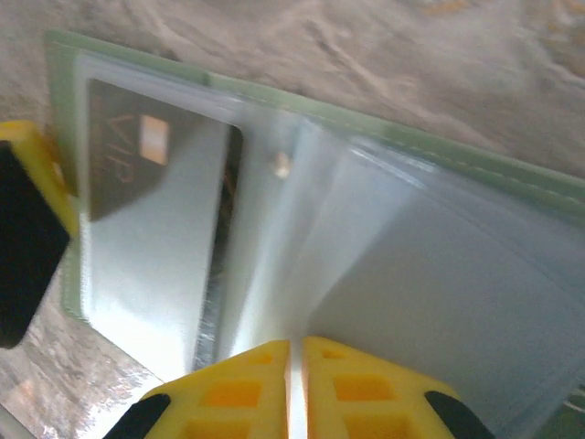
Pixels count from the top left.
Find the depth of the spot at (396,25).

2.7 in

Tell me if the spot at (102,43) is nearer to the camera than 6 in.

Yes

whats closer to the camera the spot at (198,60) or the spot at (516,272)

The spot at (516,272)

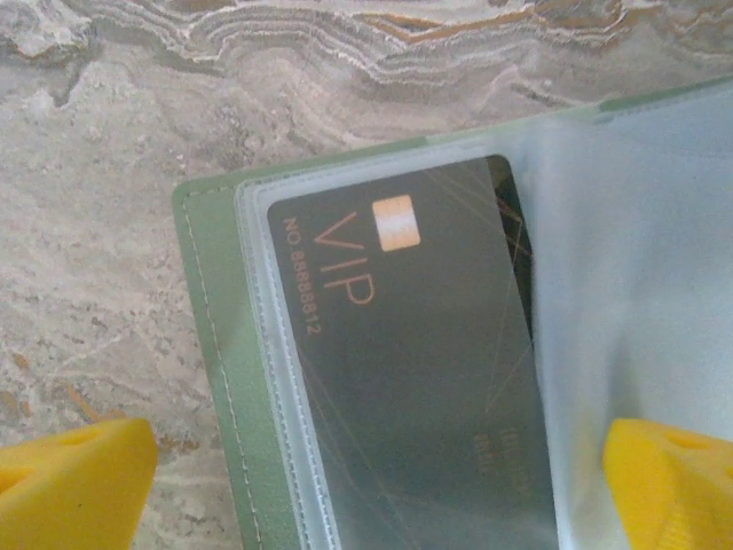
Find the depth of the spot at (263,458).

3.7 in

Tell me if the spot at (123,331) is nearer to the camera than 2 in.

No

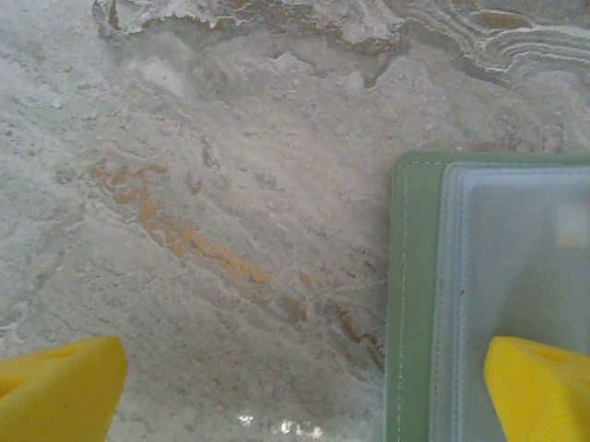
Find the depth of the spot at (40,193).

4.9 in

Tell me if the spot at (489,168) is nearer to the camera than 9 in.

Yes

